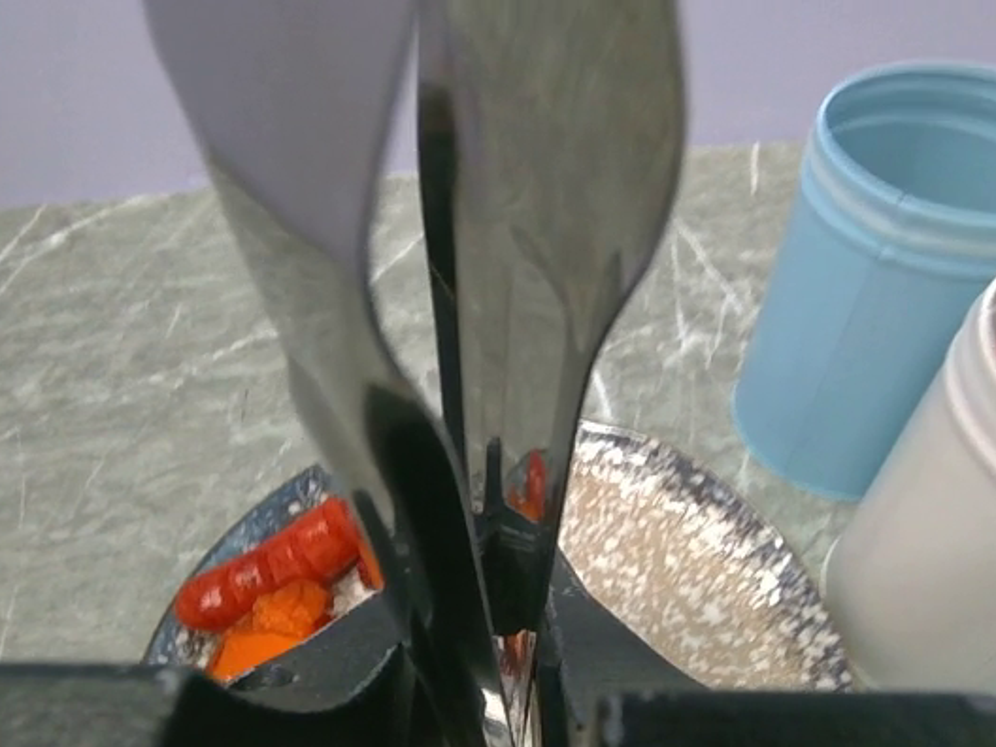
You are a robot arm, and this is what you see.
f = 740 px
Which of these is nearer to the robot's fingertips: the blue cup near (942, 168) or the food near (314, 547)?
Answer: The food.
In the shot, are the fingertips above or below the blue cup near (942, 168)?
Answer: Below.
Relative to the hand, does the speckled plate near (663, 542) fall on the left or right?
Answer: Right.
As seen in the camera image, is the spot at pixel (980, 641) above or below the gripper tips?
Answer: Below.
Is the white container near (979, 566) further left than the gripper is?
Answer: No.
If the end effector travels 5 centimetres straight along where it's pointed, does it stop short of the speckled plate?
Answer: Yes.
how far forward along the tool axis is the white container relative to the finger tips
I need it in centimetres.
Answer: 3.4 centimetres.
